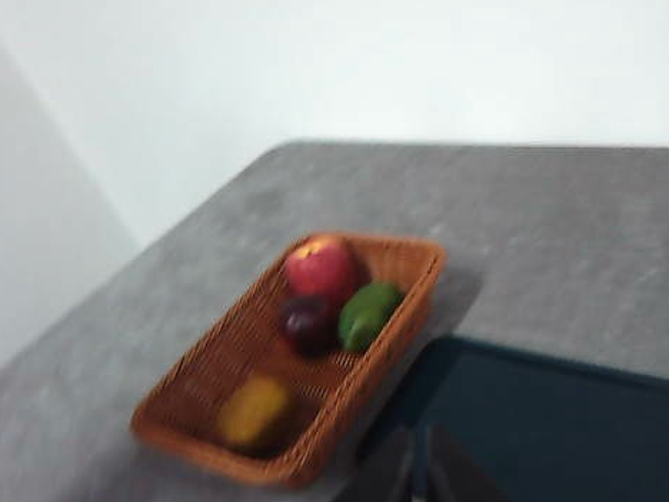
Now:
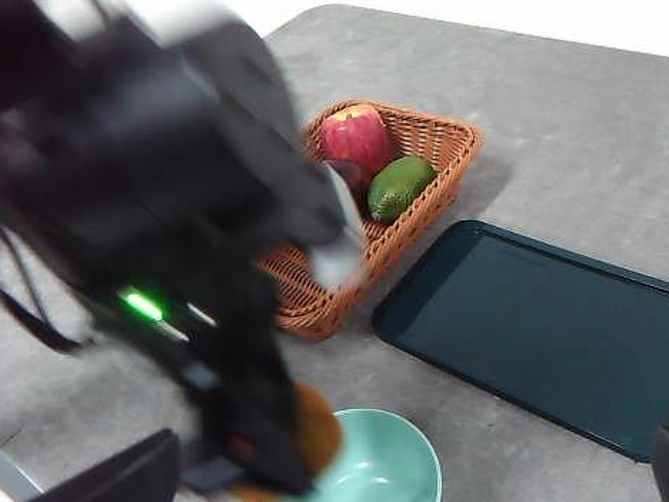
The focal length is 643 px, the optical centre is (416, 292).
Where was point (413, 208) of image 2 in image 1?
[384, 334]
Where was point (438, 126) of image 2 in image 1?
[400, 247]
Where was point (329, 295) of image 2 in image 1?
[303, 443]
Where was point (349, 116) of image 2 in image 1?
[311, 250]
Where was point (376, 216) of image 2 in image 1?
[347, 348]
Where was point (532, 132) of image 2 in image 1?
[497, 238]
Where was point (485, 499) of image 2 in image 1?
out of view
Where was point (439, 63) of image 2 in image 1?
[399, 183]
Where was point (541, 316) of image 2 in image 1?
[530, 432]
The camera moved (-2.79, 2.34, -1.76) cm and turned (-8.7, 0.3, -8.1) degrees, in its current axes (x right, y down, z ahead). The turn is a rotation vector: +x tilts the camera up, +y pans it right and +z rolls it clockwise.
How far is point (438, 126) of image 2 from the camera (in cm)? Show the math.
In image 1: (400, 247)
Lens distortion: small
Corrected for the turn = (400, 247) rotated by (8.7, -0.3, 8.1) degrees = (410, 145)
Disparity in x = 410 - 438 = -28 px
Pixels from centre = 410 - 416 = -6 px
Depth = (focal length * move right - pixels from centre * move ahead) / disparity = (643 * (-2.79) - (-6) * (-1.76)) / (-28) = (-1793.97 - 10.56) / (-28) = -1804.53 / (-28) = 64.4 cm
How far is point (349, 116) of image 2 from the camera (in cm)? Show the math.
In image 1: (311, 250)
Lens distortion: small
Corrected for the turn = (311, 250) rotated by (8.7, -0.3, 8.1) degrees = (319, 135)
Disparity in x = 319 - 349 = -30 px
Pixels from centre = 319 - 416 = -97 px
Depth = (focal length * move right - pixels from centre * move ahead) / disparity = (643 * (-2.79) - (-97) * (-1.76)) / (-30) = (-1793.97 - 170.72) / (-30) = -1964.69 / (-30) = 65.5 cm
